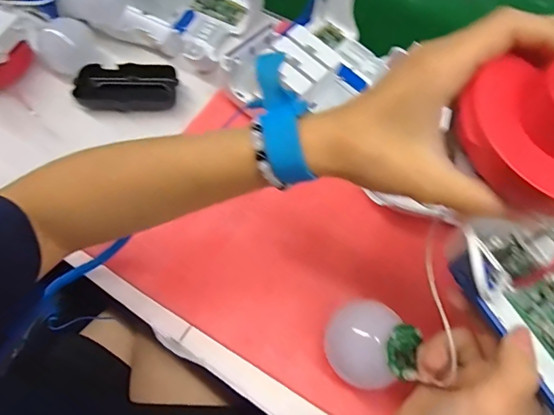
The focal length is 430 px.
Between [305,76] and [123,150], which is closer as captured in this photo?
[123,150]

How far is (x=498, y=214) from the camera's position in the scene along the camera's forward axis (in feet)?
0.67

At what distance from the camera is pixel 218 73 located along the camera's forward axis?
504 millimetres

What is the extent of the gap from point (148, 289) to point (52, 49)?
12.55 inches

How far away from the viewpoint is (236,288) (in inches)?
15.29

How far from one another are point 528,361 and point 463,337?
0.05 m

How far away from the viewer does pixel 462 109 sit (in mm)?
195

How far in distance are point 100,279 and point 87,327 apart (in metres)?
0.21

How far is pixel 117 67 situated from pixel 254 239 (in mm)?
256

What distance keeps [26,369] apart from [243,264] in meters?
0.35

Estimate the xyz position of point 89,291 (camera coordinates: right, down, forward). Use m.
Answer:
(-0.256, 0.112, 0.591)

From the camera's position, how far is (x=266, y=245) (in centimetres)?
40.2

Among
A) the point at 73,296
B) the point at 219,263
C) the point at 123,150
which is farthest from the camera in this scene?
the point at 73,296

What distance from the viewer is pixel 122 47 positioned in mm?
512

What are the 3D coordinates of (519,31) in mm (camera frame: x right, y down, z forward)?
(106, -78, 186)

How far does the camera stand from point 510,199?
19.9 centimetres

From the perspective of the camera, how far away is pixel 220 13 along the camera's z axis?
0.53 m

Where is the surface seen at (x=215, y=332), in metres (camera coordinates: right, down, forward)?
(-0.052, 0.104, 0.370)

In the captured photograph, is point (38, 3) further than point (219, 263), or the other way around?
point (38, 3)

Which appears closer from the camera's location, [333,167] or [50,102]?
[333,167]

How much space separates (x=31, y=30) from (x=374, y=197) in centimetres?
41.1

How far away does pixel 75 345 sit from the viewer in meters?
0.57

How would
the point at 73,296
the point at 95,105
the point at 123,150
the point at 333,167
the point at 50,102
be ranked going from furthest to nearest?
1. the point at 73,296
2. the point at 50,102
3. the point at 95,105
4. the point at 123,150
5. the point at 333,167
